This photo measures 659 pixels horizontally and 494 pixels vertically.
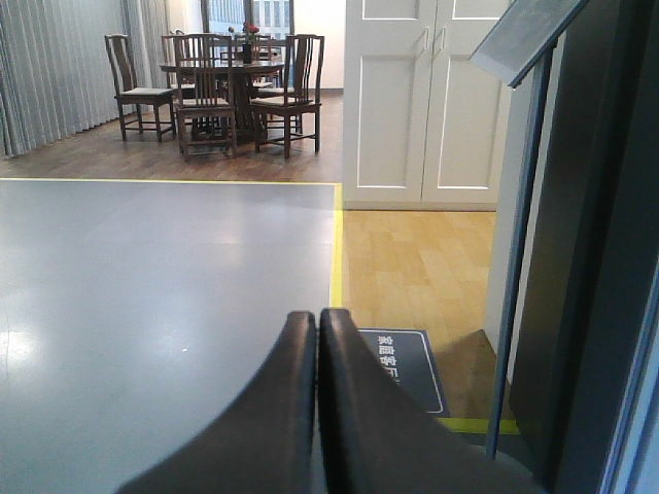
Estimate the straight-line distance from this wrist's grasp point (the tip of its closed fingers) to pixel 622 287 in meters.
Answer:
0.33

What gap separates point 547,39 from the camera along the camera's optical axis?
0.69 metres

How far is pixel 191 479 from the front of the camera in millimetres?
57

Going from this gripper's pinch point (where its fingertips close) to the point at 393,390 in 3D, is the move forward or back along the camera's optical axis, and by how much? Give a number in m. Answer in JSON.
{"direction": "back", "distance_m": 0.035}

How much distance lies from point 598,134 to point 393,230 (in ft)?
7.94

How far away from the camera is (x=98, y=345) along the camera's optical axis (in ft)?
5.95

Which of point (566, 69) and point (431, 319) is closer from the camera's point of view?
point (566, 69)

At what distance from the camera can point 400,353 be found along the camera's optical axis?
172.2 centimetres

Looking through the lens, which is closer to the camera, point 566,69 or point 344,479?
point 344,479

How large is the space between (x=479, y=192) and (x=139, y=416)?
2316 mm

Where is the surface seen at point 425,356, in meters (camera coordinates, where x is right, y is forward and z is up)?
(0.361, 1.707, -0.440)

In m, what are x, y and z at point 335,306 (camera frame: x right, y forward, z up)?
(0.069, 2.006, -0.321)

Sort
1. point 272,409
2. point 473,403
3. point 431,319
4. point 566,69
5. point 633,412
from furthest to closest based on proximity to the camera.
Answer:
1. point 431,319
2. point 473,403
3. point 566,69
4. point 633,412
5. point 272,409

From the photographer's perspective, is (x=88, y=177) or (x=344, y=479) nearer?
(x=344, y=479)

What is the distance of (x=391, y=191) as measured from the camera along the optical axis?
3.12 metres

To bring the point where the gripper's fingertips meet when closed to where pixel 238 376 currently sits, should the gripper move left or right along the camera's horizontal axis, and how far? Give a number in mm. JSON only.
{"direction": "left", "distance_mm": 254}

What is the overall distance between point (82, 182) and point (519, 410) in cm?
342.8

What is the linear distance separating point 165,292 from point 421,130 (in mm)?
1706

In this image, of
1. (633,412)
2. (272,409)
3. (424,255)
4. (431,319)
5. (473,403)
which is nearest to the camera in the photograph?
(272,409)

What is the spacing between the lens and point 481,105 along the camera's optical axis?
9.523 feet

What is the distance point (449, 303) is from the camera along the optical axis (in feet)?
6.70

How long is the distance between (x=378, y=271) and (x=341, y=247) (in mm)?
319

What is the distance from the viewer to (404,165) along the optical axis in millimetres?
3060

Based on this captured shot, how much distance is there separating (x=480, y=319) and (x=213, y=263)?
48.16 inches

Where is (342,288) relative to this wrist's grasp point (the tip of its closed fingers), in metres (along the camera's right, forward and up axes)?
(0.105, 2.058, -0.243)

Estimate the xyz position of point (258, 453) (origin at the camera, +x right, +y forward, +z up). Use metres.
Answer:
(-0.007, 0.064, -0.029)

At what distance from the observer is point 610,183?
0.38 meters
